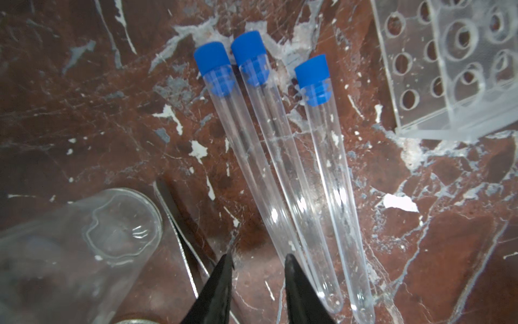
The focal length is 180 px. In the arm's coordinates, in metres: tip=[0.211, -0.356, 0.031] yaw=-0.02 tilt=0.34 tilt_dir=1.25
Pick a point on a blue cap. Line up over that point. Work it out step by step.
Blue cap: at (211, 56)
Where the gripper would land: (252, 242)
Gap right in the picture ≈ -0.021 m
Gap up in the picture ≈ 0.099 m
Picture right, in the arm's axes = (cos(yaw), sin(yaw)) = (cos(-0.02), sin(-0.02)) = (1.000, -0.020)
Picture up, in the arm's axes = (-sin(yaw), cos(yaw)) = (0.020, 1.000)
Move = gap right * picture right + gap up * picture up = -0.021 * (1.000, -0.020) + 0.099 * (0.020, 1.000) = (-0.019, 0.099) m
New position = tip + move = (0.211, -0.356) + (-0.019, 0.099) = (0.192, -0.257) m
Length of the move = sqrt((-0.019)^2 + 0.099^2) = 0.101 m
Lined up before moving (within 0.02 m)? 0.101 >= 0.02, so no
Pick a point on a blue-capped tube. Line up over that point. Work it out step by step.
Blue-capped tube: at (312, 71)
Where the gripper would land: (252, 242)
Gap right in the picture ≈ 0.028 m
Gap up in the picture ≈ 0.093 m
Picture right, in the arm's axes = (cos(yaw), sin(yaw)) = (cos(-0.02), sin(-0.02)) = (1.000, -0.020)
Picture up, in the arm's axes = (-sin(yaw), cos(yaw)) = (0.020, 1.000)
Move = gap right * picture right + gap up * picture up = 0.028 * (1.000, -0.020) + 0.093 * (0.020, 1.000) = (0.030, 0.092) m
New position = tip + move = (0.211, -0.356) + (0.030, 0.092) = (0.241, -0.264) m
Length of the move = sqrt(0.030^2 + 0.092^2) = 0.097 m
Lined up before moving (within 0.02 m)? 0.097 >= 0.02, so no
